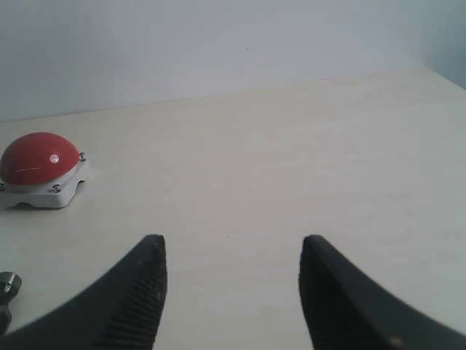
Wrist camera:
### How far do the fingertips need to slide left or right to match up with the red button near (x=38, y=158)?
9.0 inches left.

### How far in the gripper's pointing direction does the red button near (x=38, y=158) lie beyond the fingertips?
12.0 inches.

